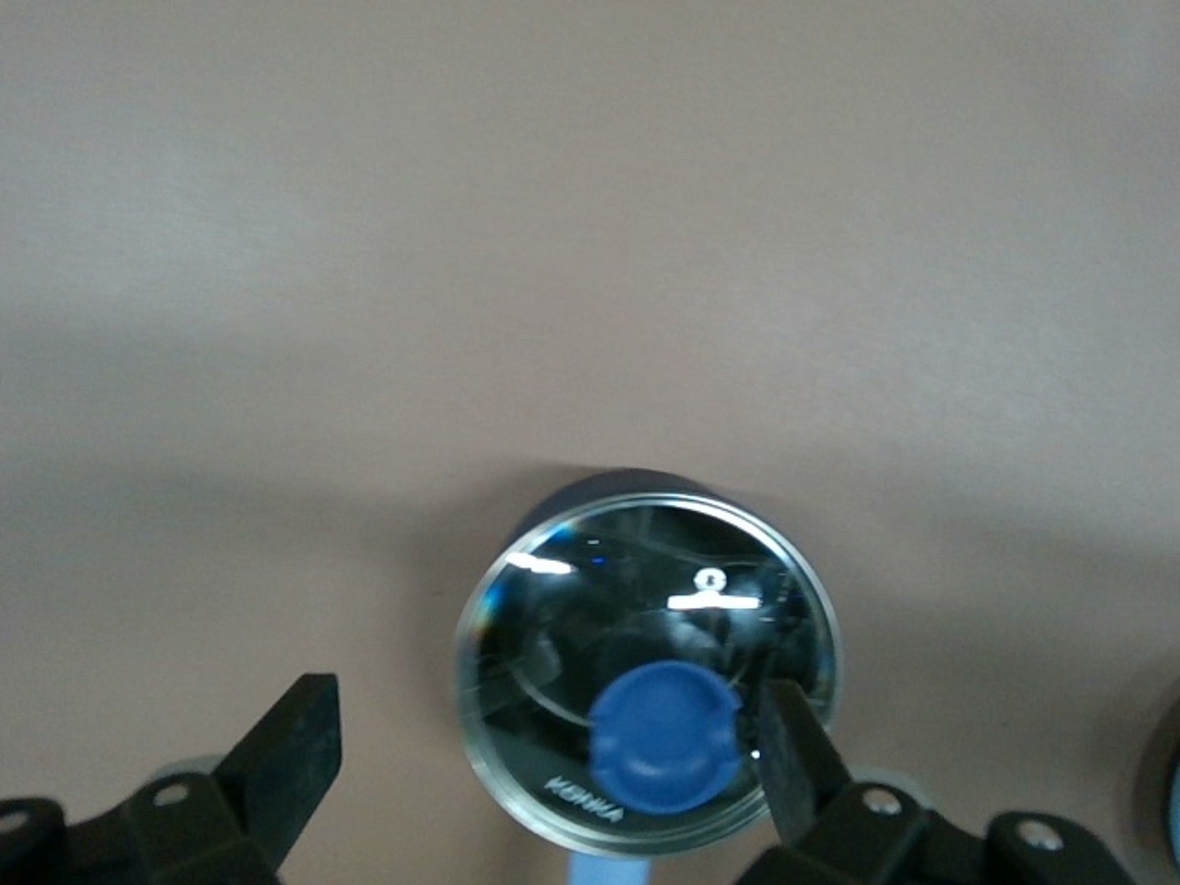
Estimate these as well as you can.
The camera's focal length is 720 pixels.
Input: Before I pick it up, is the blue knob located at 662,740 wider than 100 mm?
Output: no
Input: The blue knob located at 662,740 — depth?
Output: 27.1 cm
